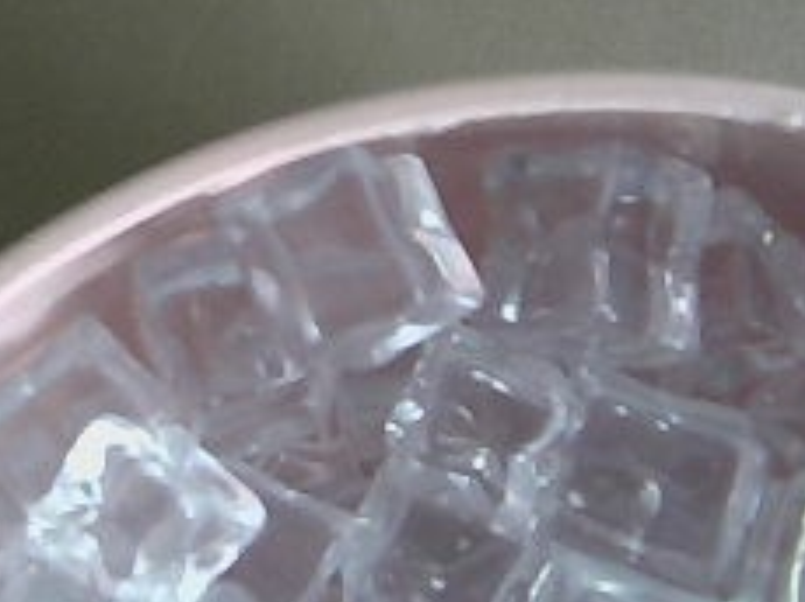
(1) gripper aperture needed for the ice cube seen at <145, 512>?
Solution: Close to 2.3 cm.
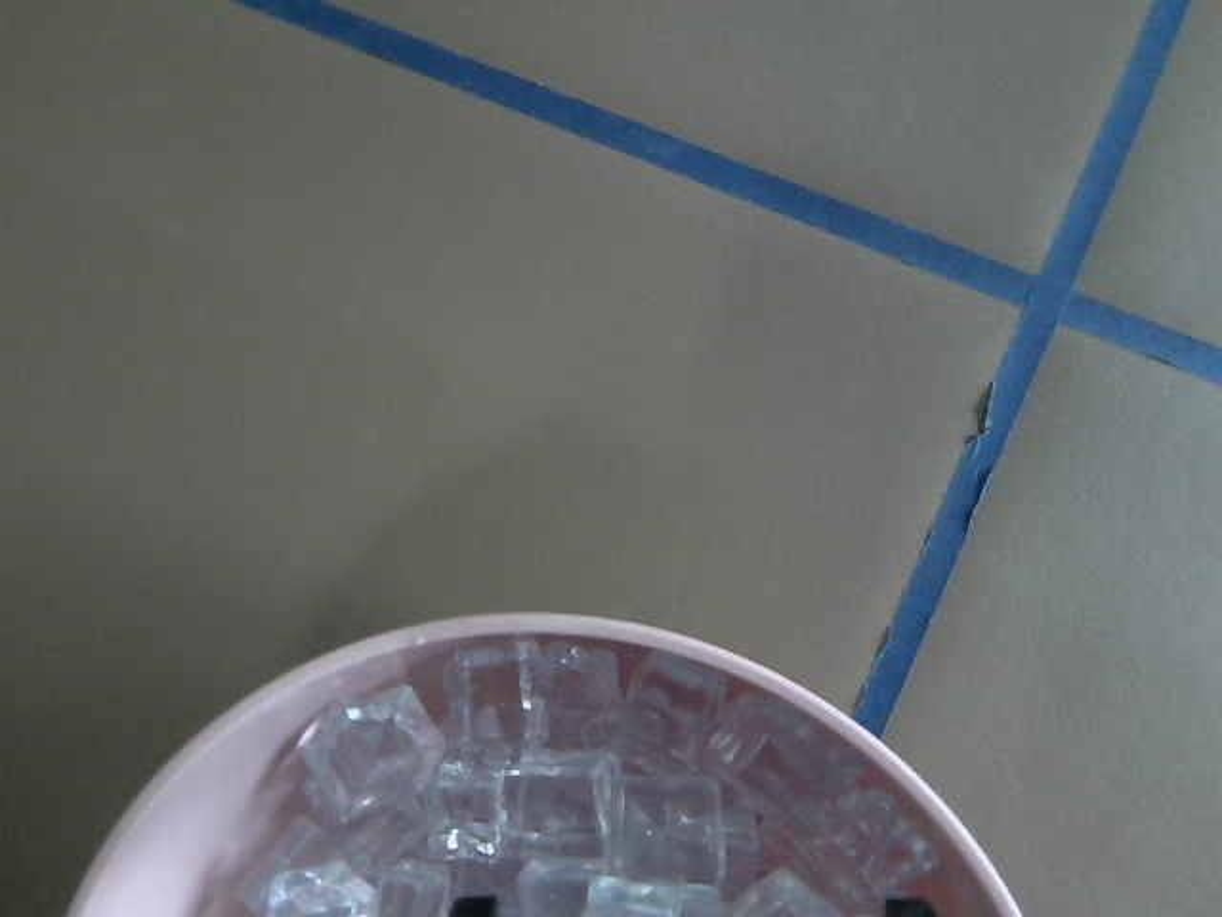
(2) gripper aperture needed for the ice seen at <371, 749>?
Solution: Close to 3.1 cm.
